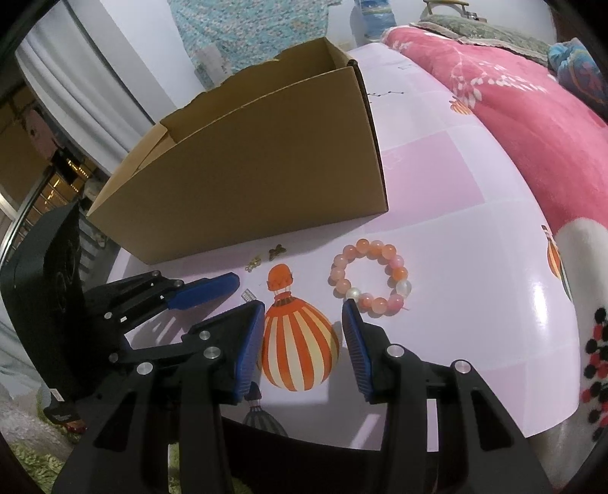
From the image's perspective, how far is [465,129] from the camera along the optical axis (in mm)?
160

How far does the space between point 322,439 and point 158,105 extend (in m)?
2.029

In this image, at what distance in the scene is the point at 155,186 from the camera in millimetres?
146

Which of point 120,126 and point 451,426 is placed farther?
point 120,126

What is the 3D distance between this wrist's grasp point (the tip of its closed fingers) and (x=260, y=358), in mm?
52

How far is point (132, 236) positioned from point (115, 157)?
142.3cm

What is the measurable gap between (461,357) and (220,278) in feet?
0.564

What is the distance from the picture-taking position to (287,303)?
0.164 m

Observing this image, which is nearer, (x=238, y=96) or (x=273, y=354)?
(x=273, y=354)

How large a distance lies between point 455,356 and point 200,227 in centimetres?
21.2

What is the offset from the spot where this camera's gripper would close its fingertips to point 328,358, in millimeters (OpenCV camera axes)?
(15, 29, 3)

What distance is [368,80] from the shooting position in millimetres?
314

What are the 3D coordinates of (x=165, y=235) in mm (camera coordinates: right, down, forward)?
(-135, -16, 205)

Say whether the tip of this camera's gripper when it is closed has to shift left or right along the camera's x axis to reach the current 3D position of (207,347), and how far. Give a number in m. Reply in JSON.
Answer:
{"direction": "left", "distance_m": 0.037}

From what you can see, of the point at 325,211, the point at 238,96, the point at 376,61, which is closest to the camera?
the point at 325,211

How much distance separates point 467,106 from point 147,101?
6.514 feet

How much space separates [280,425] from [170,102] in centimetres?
194.0

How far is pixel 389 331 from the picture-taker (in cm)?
12.5

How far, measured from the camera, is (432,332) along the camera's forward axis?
0.366 feet

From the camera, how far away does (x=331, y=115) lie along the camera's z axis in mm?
106

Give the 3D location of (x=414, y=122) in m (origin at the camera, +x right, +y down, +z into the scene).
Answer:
(0.120, -0.138, 0.201)

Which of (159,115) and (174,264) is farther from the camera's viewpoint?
(159,115)

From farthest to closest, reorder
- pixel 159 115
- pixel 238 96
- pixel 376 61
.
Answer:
pixel 159 115
pixel 376 61
pixel 238 96

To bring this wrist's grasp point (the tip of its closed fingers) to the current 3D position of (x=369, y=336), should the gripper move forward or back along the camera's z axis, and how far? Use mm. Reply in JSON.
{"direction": "back", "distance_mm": 42}

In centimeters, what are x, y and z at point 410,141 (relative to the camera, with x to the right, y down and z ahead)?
(10.5, -10.6, 19.0)

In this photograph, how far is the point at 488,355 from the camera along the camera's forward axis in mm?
85

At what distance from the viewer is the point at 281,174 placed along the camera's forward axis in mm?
142
